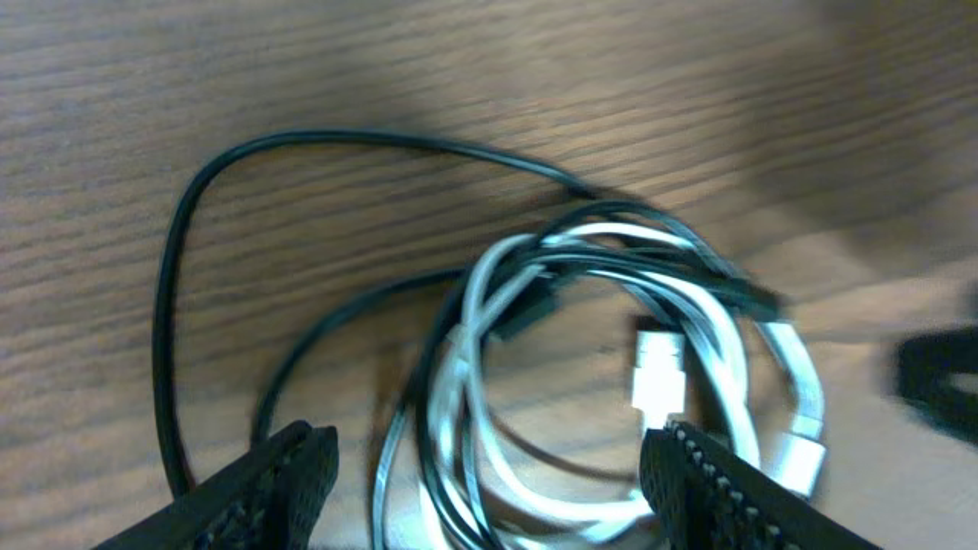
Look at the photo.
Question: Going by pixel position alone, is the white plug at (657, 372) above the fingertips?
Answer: Yes.

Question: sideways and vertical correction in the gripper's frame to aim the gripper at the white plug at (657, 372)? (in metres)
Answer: 0.057 metres right, 0.032 metres down.

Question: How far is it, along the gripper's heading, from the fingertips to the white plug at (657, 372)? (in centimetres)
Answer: Around 6.8 centimetres.

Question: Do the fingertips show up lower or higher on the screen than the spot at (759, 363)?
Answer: Lower.

